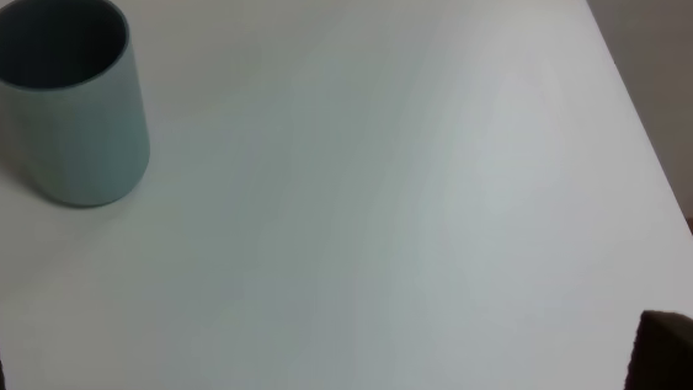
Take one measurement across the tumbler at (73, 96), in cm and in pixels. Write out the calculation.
Actual size ≈ 6.3 cm
Edge pixels: (6, 125), (136, 71)
Apparent size = √((136 − 6)² + (125 − 71)²) = 141 px
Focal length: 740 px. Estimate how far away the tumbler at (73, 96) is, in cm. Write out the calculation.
Depth = focal length × actual size ÷ apparent size = 740 × 6.3 ÷ 141 = 33.1 cm
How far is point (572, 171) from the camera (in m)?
0.423
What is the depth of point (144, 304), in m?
0.361
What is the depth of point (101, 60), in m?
0.382
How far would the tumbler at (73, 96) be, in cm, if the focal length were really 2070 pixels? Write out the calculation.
Depth = focal length × actual size ÷ apparent size = 2070 × 6.3 ÷ 141 = 92.5 cm
